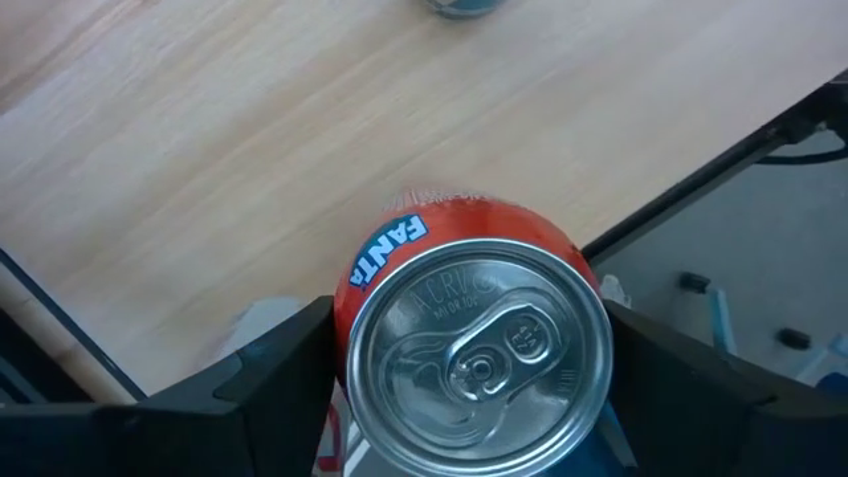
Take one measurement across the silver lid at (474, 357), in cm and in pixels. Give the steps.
Physical span ≈ 5.3 cm
Edge pixels: (349, 357), (611, 357)
Apparent span = 611 − 349 = 262 px
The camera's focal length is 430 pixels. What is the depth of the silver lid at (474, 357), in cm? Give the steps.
Distance = focal length × physical span ÷ apparent span = 430 × 5.3 ÷ 262 = 8.7 cm
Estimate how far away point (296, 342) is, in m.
0.078
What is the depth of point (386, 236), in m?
0.092
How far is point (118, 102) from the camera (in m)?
0.180
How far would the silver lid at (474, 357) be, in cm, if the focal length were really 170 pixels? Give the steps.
Distance = focal length × physical span ÷ apparent span = 170 × 5.3 ÷ 262 = 3.4 cm
